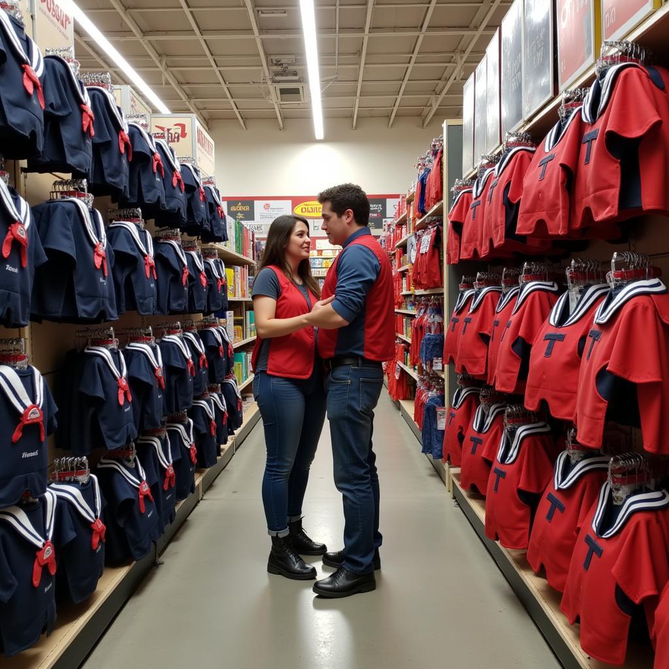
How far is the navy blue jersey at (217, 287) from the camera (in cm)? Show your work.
Edge pixels: (214, 258), (217, 315)
Real size ≈ 39.1 cm
Size in the image = √((217 − 214)² + (315 − 258)²) = 57 px
Focal length ≈ 570 px
Depth = focal length × real size / size in the image = 570 × 39.1 / 57 = 391.0 cm
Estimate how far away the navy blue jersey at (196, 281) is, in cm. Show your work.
Edge pixels: (195, 251), (198, 313)
Real size ≈ 37.7 cm
Size in the image = √((198 − 195)² + (313 − 251)²) = 62 px
Depth = focal length × real size / size in the image = 570 × 37.7 / 62 = 346.6 cm
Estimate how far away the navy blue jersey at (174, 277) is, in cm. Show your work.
Edge pixels: (170, 240), (174, 314)
Real size ≈ 39.7 cm
Size in the image = √((174 − 170)² + (314 − 240)²) = 74 px
Depth = focal length × real size / size in the image = 570 × 39.7 / 74 = 305.8 cm
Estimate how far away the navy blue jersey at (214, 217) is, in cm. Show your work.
Edge pixels: (212, 185), (210, 242)
Real size ≈ 39.3 cm
Size in the image = √((212 − 210)² + (242 − 185)²) = 57 px
Depth = focal length × real size / size in the image = 570 × 39.3 / 57 = 393.0 cm
